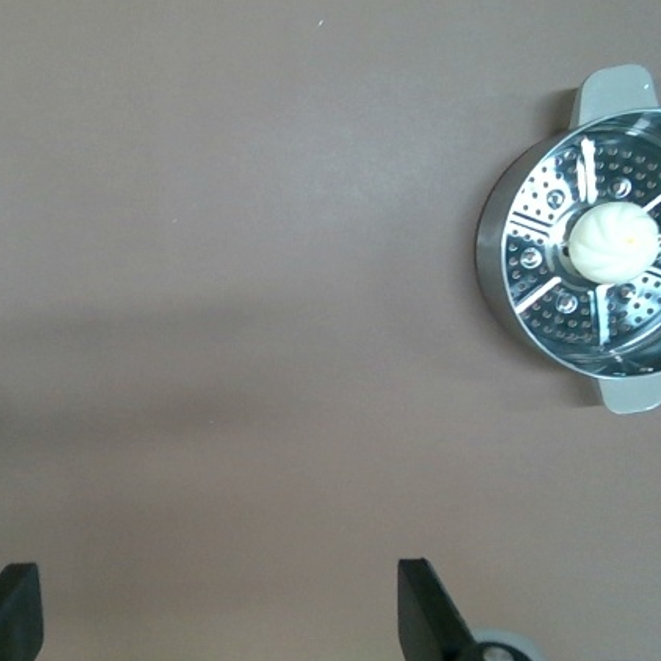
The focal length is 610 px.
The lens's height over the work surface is 62.5cm.
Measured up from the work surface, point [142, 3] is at 0.0cm.
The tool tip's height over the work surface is 47.6cm.
